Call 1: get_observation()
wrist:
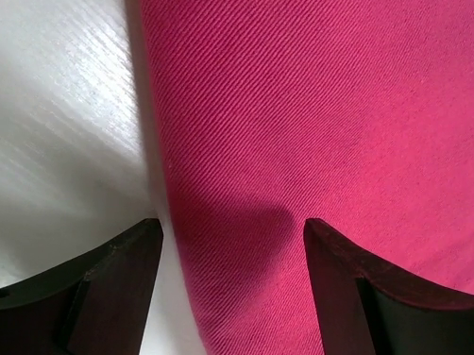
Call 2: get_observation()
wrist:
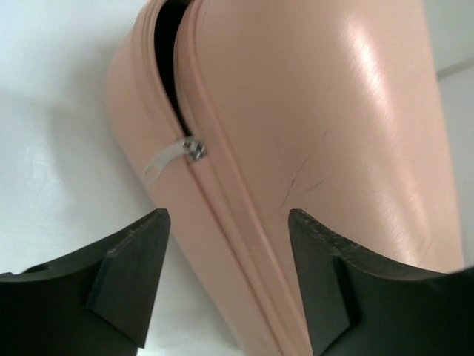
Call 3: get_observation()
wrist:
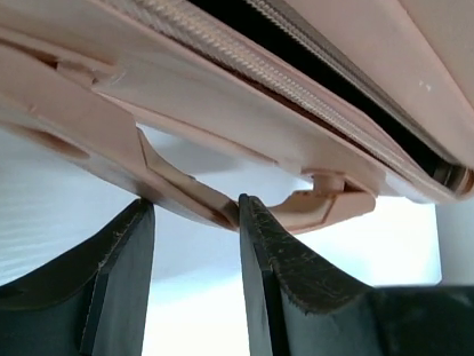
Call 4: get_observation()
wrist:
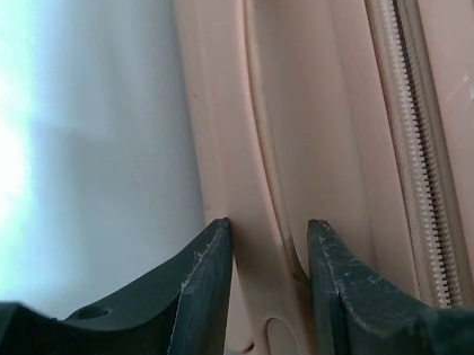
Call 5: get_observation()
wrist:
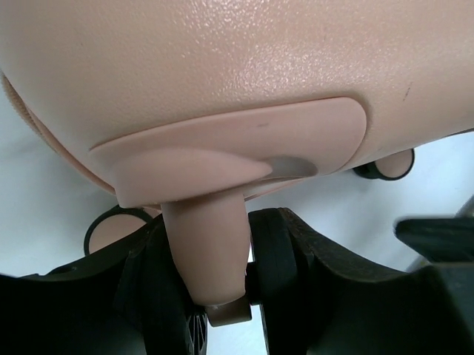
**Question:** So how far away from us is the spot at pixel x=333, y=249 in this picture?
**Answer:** 8.7 centimeters.

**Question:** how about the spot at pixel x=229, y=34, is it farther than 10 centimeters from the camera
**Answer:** Nope.

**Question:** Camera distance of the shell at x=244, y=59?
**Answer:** 5.6 centimeters.

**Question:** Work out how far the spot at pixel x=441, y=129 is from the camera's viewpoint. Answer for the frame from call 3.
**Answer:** 18.5 centimeters.

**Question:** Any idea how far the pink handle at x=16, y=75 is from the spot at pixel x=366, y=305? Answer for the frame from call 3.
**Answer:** 9.2 centimeters.

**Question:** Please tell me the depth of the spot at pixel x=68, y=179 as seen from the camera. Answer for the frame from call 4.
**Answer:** 16.6 centimeters.

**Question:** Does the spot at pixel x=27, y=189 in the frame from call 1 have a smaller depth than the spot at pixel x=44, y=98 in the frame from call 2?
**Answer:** Yep.

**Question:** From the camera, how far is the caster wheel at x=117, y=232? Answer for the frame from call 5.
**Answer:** 21.7 centimeters.

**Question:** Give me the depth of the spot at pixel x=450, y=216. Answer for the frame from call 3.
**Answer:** 67.0 centimeters.

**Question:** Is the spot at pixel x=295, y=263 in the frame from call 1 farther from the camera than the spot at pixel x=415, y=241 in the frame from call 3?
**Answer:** Nope.

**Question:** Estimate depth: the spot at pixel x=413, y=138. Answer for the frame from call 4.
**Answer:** 13.3 centimeters.

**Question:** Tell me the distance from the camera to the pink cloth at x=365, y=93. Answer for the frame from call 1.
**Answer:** 15.3 centimeters.

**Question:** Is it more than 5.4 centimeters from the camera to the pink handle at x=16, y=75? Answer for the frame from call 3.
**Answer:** Yep.

